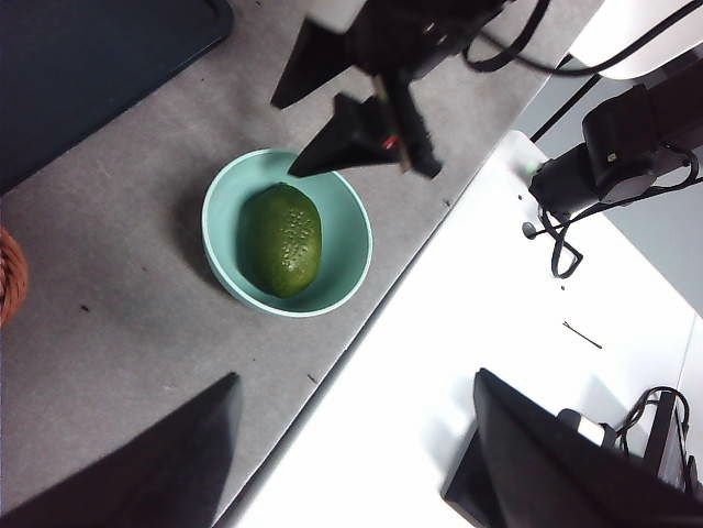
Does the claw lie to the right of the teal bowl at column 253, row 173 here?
yes
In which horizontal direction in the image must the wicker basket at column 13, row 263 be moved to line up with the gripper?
right
